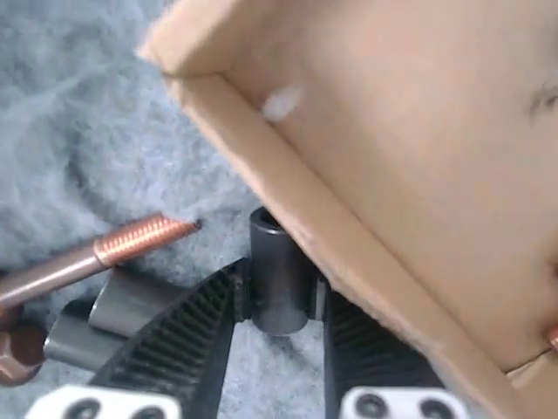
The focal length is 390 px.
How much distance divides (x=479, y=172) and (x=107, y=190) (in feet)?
0.35

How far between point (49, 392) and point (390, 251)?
0.13m

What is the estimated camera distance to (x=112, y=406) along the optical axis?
0.229 ft

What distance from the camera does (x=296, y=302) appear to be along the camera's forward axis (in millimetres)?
113

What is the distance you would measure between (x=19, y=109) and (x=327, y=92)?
82 mm

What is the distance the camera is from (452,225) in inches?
4.58

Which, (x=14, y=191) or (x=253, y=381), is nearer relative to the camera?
(x=14, y=191)

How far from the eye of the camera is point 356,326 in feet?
0.32

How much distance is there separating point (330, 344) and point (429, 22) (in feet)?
0.27

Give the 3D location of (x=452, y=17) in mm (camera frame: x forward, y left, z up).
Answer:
(97, -40, 47)

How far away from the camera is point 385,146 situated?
108mm

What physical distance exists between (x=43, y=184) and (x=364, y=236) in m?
0.09

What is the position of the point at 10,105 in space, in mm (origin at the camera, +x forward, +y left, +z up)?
(104, 74, 28)

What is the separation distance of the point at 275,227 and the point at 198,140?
33mm

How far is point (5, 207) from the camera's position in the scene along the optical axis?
0.11 m

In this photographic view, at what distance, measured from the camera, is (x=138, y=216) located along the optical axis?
0.378 ft

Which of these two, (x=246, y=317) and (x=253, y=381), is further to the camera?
(x=253, y=381)

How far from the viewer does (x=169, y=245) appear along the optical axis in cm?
11.9

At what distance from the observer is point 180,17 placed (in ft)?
0.21

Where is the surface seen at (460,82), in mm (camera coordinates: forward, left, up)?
(102, -45, 33)
